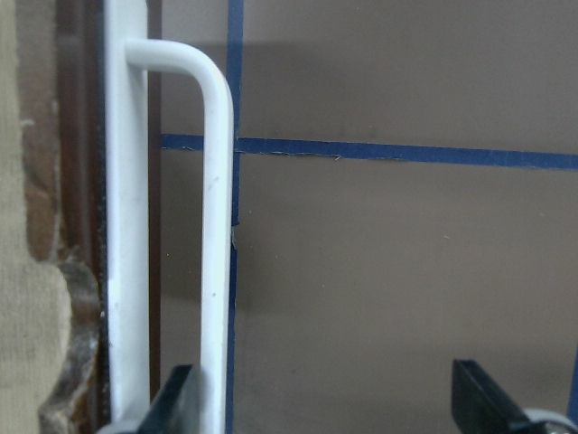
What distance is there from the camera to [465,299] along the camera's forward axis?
0.921 ft

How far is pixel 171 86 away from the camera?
0.279 metres

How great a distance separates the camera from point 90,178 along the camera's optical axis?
143 mm

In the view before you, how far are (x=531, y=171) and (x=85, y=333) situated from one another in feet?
0.866

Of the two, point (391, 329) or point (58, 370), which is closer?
point (58, 370)

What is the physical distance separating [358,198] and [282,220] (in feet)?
0.174

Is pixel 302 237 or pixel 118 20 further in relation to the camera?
pixel 302 237

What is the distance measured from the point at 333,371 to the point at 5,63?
0.257 meters

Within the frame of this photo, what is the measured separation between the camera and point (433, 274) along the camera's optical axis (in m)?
0.280

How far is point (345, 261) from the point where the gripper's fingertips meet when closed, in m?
0.130

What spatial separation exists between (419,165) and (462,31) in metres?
0.086

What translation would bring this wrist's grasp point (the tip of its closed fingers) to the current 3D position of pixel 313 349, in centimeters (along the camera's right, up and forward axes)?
(0.3, -3.5, 13.5)

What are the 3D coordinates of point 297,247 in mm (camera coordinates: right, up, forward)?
(2, -23, 286)

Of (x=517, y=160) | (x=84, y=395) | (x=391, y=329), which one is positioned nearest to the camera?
(x=84, y=395)

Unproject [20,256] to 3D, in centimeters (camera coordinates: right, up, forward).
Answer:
(-9.4, -1.4, 14.3)

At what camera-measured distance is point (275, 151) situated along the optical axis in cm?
27.9

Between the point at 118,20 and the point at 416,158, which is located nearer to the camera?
the point at 118,20

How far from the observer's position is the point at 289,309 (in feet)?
0.959

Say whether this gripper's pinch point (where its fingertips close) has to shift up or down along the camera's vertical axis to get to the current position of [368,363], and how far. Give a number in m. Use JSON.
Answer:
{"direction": "down", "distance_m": 0.044}

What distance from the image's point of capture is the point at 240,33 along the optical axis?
0.271 metres

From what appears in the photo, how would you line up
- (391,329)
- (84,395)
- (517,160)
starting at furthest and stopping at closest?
(391,329) > (517,160) > (84,395)

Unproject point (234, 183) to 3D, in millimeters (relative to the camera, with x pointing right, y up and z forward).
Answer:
(-41, 21, 284)

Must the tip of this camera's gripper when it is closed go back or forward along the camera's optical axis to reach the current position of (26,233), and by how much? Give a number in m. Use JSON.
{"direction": "back", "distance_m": 0.018}

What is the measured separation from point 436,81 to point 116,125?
0.654 ft

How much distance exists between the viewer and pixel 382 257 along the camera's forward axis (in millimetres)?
282

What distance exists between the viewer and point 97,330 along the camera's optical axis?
148mm
